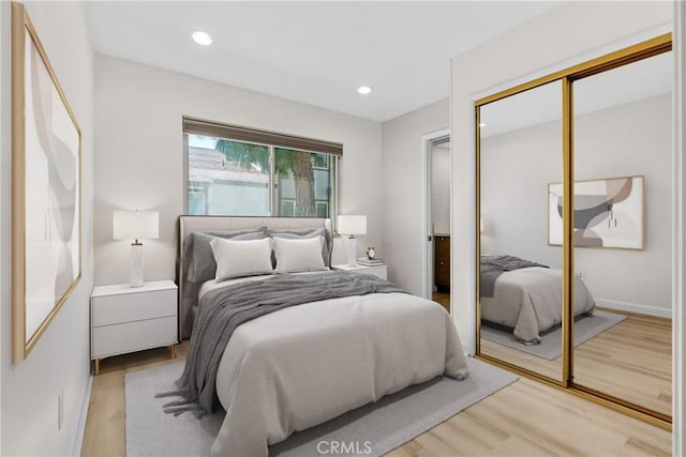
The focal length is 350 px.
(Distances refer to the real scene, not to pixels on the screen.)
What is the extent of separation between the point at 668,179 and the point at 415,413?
200 cm

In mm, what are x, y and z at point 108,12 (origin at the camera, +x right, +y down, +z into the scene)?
(-1673, -1547, 2467)

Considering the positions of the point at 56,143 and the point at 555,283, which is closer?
the point at 56,143

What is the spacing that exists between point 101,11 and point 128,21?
0.17 metres

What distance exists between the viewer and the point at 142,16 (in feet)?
8.27

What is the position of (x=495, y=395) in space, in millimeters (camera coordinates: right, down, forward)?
(1010, 1106, 2283)

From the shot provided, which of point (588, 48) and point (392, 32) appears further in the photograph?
point (392, 32)

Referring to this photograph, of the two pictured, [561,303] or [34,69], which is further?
[561,303]

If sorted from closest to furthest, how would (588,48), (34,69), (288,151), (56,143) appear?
(34,69) < (56,143) < (588,48) < (288,151)

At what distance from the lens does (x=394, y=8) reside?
7.93 ft

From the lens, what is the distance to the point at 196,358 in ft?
7.27

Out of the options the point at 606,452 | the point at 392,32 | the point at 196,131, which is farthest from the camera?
the point at 196,131

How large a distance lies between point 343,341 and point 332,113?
10.9ft

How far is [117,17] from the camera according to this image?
99.6 inches

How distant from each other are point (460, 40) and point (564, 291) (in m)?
2.10

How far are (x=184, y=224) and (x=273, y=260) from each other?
93cm

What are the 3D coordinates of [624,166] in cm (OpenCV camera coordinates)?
(175, -39, 214)

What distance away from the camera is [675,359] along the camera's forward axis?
0.43 m

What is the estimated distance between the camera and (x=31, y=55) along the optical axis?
979 millimetres

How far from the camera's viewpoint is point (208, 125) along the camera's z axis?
11.7 ft

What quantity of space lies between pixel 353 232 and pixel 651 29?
119 inches

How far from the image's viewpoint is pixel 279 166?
4.20 metres

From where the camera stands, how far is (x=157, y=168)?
3.30m
